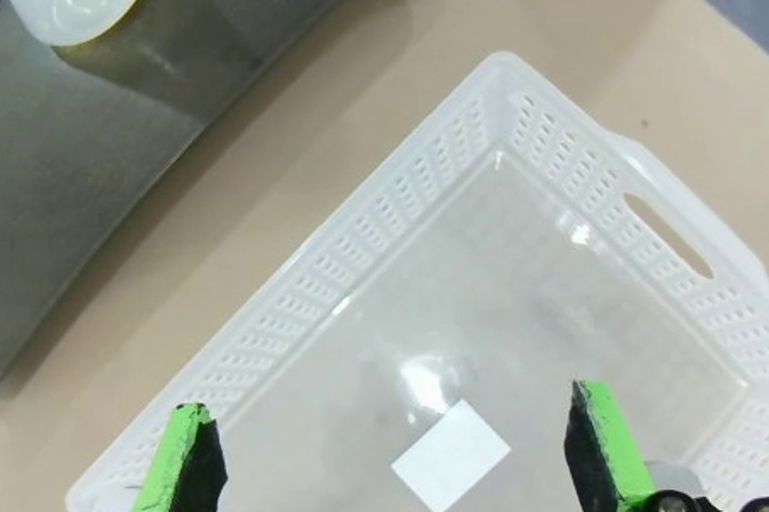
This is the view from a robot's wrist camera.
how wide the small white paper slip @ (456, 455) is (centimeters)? 5.2 cm
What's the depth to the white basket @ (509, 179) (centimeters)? 31.3 cm
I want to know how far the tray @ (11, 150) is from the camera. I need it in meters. 0.364 m
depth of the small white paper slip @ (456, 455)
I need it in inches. 11.8 in
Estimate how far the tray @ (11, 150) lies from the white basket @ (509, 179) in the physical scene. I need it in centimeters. 32.7 cm
